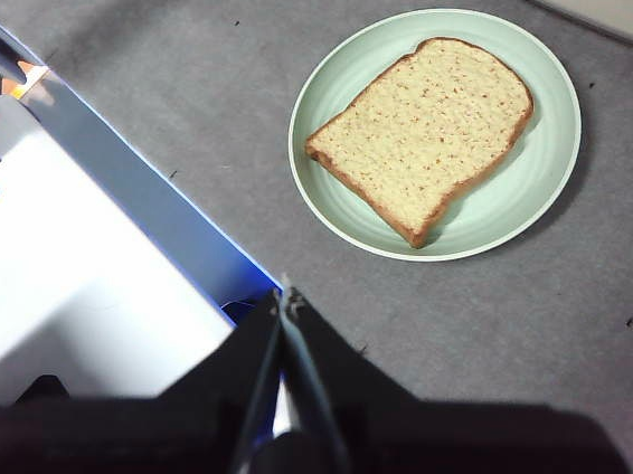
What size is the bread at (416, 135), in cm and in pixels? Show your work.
Physical span ~ 14.2 cm
Opposite edges: (360, 197), (492, 54)
Span in the image = sqrt((492 - 360)**2 + (197 - 54)**2) = 195 px
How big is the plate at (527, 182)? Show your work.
Physical span ~ 19.7 cm
Opposite edges: (289, 135), (579, 135)
Span in the image = 579 - 289 = 290 px
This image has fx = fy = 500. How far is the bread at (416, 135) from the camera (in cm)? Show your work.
Depth = focal length * physical span / span in the image = 500 * 14.2 / 195 = 36.4 cm
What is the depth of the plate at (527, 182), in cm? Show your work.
Depth = focal length * physical span / span in the image = 500 * 19.7 / 290 = 34.0 cm
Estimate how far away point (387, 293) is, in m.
0.354
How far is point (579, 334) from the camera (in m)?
0.309
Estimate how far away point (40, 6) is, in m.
0.569
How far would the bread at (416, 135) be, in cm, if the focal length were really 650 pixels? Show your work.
Depth = focal length * physical span / span in the image = 650 * 14.2 / 195 = 47.3 cm
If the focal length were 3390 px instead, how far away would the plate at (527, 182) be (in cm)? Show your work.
Depth = focal length * physical span / span in the image = 3390 * 19.7 / 290 = 230.3 cm
